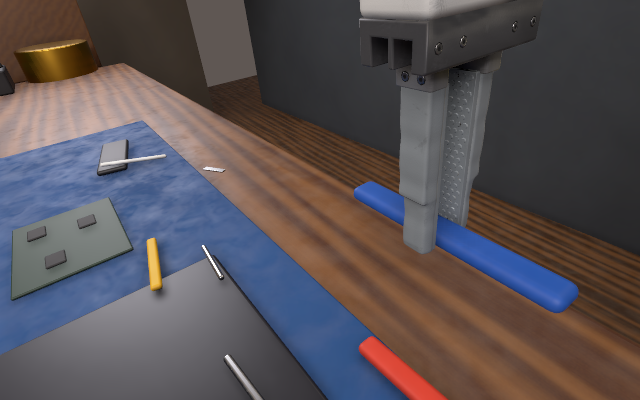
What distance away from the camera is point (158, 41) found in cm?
285.1

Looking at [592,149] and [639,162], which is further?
[592,149]

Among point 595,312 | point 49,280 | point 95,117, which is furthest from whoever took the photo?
point 595,312

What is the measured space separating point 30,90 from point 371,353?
6.434 feet

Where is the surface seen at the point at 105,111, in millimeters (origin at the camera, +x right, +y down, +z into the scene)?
(-710, -293, 1225)

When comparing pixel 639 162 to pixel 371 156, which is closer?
pixel 639 162

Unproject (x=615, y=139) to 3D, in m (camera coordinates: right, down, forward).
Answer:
(1.096, -0.224, 1.373)

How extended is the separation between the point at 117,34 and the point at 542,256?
300.8 centimetres

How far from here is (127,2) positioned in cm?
264.4

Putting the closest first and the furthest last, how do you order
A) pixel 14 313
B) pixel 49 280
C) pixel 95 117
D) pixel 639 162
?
1. pixel 14 313
2. pixel 49 280
3. pixel 95 117
4. pixel 639 162

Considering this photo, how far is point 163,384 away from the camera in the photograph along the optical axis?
0.340 metres

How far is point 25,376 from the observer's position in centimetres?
36.1

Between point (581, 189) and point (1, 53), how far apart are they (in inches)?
109.56

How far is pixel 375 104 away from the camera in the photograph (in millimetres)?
2359

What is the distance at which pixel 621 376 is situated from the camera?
32.4 cm

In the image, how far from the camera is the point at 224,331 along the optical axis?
385 mm

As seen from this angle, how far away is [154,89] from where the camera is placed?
4.684 feet

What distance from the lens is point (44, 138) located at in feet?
3.425

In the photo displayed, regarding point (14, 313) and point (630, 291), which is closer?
point (14, 313)

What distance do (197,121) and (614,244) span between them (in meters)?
1.669

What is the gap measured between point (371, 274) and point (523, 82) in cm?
148.3

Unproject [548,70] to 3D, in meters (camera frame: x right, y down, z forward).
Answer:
(0.907, -0.514, 1.468)

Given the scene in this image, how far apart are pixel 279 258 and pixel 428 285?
19.1 centimetres
